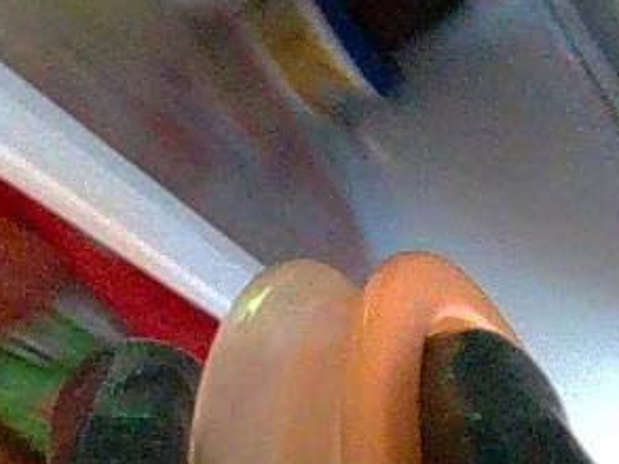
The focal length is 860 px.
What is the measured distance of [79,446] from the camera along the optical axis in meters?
0.069

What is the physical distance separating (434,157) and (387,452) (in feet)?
1.417

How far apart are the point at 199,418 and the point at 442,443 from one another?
0.024 meters

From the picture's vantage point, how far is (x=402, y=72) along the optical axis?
0.534m

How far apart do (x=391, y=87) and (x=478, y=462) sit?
46.6 cm

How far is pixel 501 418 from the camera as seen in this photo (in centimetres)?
7.3

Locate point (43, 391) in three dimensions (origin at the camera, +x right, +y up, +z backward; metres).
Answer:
(-0.108, -0.064, -0.340)

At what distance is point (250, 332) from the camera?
0.097m

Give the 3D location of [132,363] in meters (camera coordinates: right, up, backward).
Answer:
(-0.018, -0.013, -0.086)

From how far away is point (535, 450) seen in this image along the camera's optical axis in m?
0.069

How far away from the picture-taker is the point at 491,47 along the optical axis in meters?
0.513

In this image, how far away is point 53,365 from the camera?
1.120ft

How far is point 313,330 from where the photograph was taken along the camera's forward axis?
0.096 metres

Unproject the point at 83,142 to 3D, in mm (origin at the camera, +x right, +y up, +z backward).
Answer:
(-65, 26, -250)

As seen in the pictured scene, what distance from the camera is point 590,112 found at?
1.527 feet

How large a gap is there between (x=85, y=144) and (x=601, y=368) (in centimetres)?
26.9

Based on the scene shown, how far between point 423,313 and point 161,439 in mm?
42
